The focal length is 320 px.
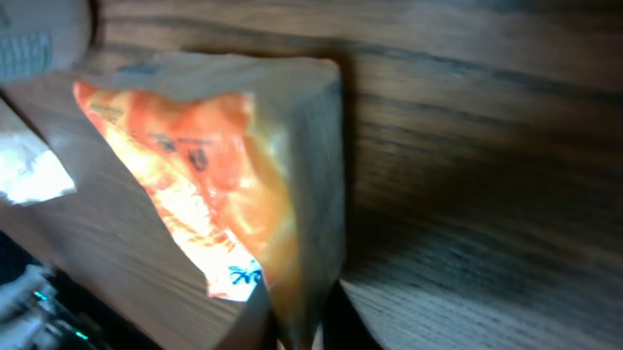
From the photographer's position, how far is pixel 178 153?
60 mm

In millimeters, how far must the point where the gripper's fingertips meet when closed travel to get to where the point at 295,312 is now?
28

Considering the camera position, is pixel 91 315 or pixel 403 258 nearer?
pixel 403 258

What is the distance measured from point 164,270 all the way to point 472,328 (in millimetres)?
173

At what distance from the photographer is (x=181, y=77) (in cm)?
6.7

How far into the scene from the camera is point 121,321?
0.383 meters

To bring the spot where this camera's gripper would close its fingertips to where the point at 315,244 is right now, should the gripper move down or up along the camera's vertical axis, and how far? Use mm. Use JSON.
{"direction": "up", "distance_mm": 19}

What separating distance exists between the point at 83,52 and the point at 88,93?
0.041 m

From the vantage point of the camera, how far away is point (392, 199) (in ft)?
0.240

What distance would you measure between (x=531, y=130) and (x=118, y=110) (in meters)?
0.078

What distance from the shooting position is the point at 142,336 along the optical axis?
372 mm

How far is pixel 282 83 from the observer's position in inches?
2.29

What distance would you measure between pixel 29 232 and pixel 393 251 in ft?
1.759

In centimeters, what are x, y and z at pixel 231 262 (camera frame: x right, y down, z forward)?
(-2.2, 2.6, 9.1)

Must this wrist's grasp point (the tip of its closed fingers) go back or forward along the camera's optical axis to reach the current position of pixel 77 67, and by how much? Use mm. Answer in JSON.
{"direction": "forward", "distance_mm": 24}

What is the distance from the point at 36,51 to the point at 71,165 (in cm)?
12.2

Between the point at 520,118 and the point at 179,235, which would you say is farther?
the point at 179,235

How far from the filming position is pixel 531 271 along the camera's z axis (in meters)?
0.064

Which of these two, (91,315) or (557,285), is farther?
(91,315)

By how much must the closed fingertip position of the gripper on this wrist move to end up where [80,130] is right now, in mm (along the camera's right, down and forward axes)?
(-109, -55, 55)

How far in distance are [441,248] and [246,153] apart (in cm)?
5.0

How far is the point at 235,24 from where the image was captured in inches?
2.79

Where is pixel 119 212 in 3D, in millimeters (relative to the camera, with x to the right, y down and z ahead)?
(-109, 23, 181)

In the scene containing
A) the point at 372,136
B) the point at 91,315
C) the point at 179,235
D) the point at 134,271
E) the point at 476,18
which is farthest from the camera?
the point at 91,315

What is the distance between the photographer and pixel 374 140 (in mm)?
68

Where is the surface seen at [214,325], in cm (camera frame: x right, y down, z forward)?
(-5.9, 9.6, 19.7)

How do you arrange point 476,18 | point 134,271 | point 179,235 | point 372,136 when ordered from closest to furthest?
point 476,18, point 372,136, point 179,235, point 134,271
